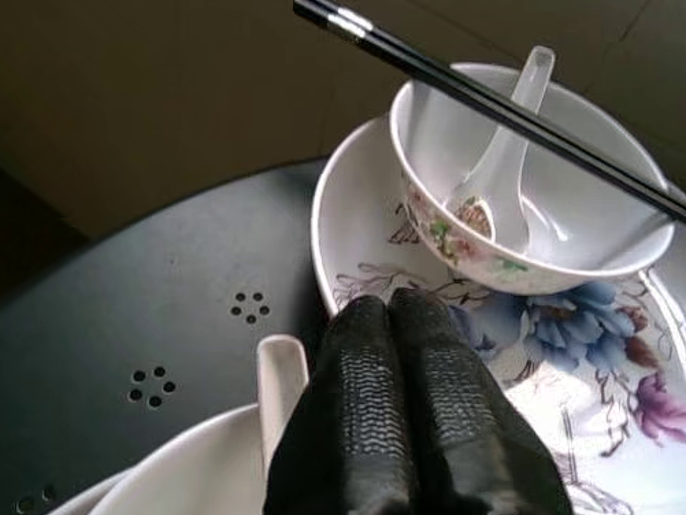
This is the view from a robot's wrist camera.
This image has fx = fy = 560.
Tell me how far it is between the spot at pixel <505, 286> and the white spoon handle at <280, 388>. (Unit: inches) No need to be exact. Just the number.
5
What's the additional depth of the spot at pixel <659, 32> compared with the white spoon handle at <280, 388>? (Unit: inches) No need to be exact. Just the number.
9
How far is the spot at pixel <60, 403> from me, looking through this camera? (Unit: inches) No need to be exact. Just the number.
7
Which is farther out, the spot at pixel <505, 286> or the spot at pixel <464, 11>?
spot at pixel <464, 11>
